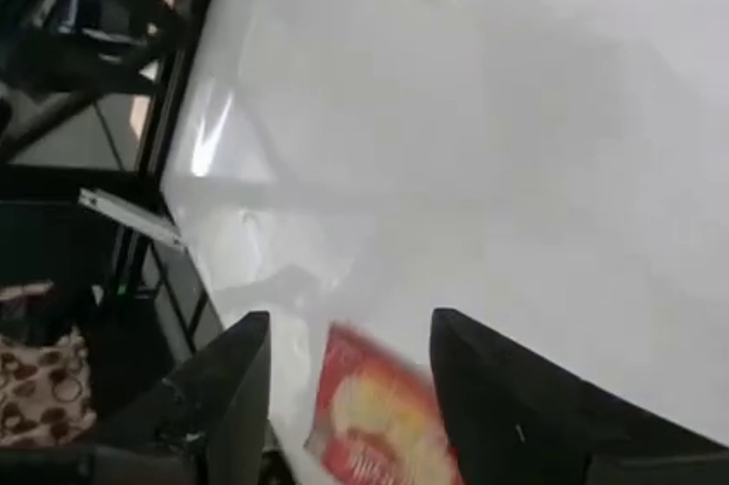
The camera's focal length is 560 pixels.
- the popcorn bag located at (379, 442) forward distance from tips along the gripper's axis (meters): 0.209
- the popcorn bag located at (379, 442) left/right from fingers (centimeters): right: 4.7
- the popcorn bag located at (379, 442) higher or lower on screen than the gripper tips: lower
